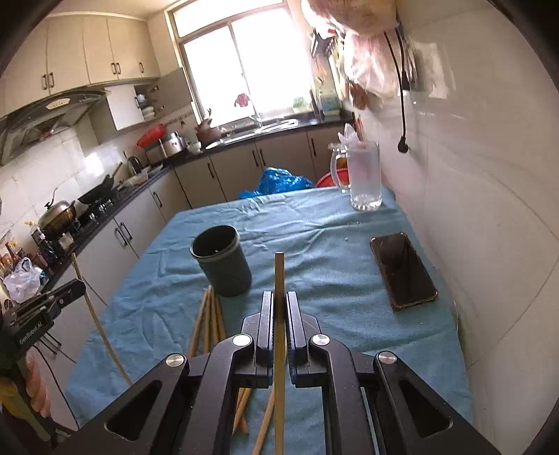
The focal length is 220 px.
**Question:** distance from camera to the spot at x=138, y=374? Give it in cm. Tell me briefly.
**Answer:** Seen from the camera, the spot at x=138, y=374 lies at a depth of 25.4 centimetres.

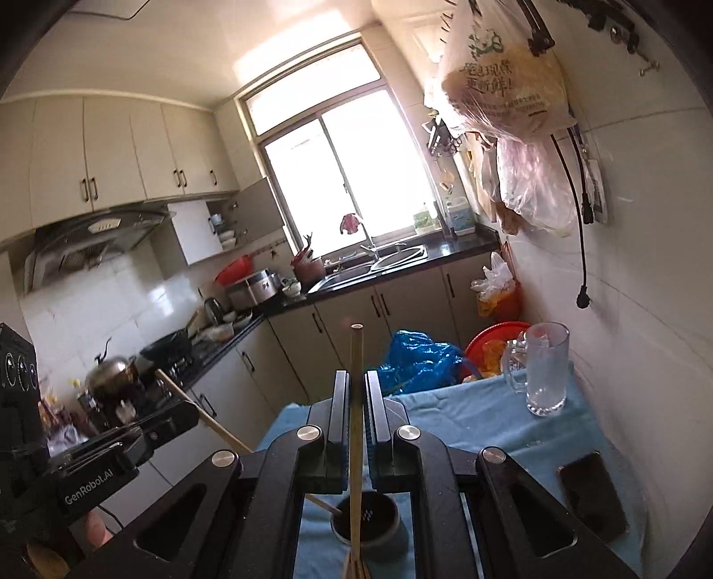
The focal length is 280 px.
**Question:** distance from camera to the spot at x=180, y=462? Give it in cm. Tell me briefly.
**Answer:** Seen from the camera, the spot at x=180, y=462 lies at a depth of 84.1 centimetres.

